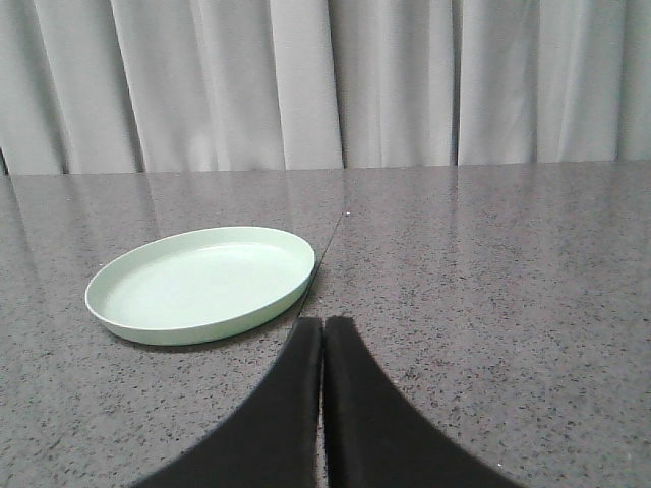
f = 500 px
How far is the plate at column 201, row 282 from where the picture was taken, in mm?
430 millimeters.

Can you tell how far the surface at column 92, row 155 is from the camera, in mm?
818 millimeters.

How far is the surface at column 336, row 97 from me, looking through this camera, in mm?
776 millimeters.

closest to cam between the surface at column 533, row 261 and the surface at column 451, row 431?
The surface at column 451, row 431.

What's the depth of the surface at column 389, row 42 in this frame, in mm?
731 millimeters.

Give the 3D distance separating the plate at column 201, row 282 and the surface at column 92, row 155. (in mm)
502 millimeters.

